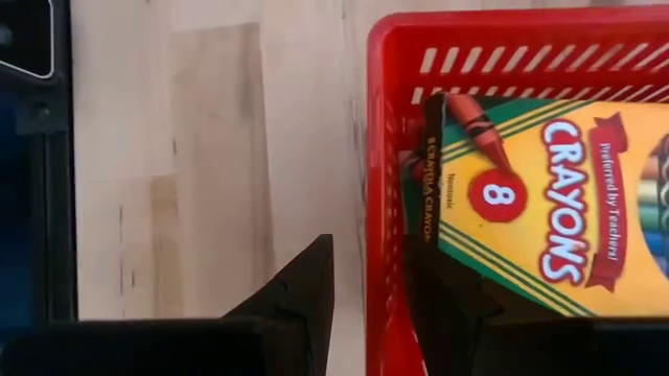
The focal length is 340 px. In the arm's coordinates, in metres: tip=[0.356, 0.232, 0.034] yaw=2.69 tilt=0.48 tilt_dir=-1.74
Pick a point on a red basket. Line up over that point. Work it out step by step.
Red basket: at (577, 53)
Going straight down, the gripper lands at: (375, 247)
Error right in the picture ≈ 0.062 m
Error up in the picture ≈ 0.060 m
Picture right, in the arm's axes = (cos(yaw), sin(yaw)) = (cos(2.69), sin(2.69)) = (-0.900, 0.436)
Picture up, in the arm's axes = (-sin(yaw), cos(yaw)) = (-0.436, -0.900)
Move = error right · picture right + error up · picture up = 0.062 · (-0.900, 0.436) + 0.060 · (-0.436, -0.900) = (-0.082, -0.027) m
Target = tip + move = (0.356, 0.232) + (-0.082, -0.027) = (0.274, 0.205) m
Length of the move = √((-0.082)² + (-0.027)²) = 0.086 m
Lined up to begin with (within 0.02 m)? 0.086 ≥ 0.02, so no
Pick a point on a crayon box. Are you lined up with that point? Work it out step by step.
Crayon box: at (556, 226)
Going straight down, the gripper lands at: (375, 247)
Error right in the picture ≈ 0.056 m
Error up in the picture ≈ 0.007 m
Picture right, in the arm's axes = (cos(yaw), sin(yaw)) = (cos(2.69), sin(2.69)) = (-0.900, 0.436)
Picture up, in the arm's axes = (-sin(yaw), cos(yaw)) = (-0.436, -0.900)
Move = error right · picture right + error up · picture up = 0.056 · (-0.900, 0.436) + 0.007 · (-0.436, -0.900) = (-0.053, 0.018) m
Target = tip + move = (0.356, 0.232) + (-0.053, 0.018) = (0.303, 0.250) m
Length of the move = √((-0.053)² + 0.018²) = 0.056 m
Lined up (within 0.02 m)? 0.056 ≥ 0.02, so no
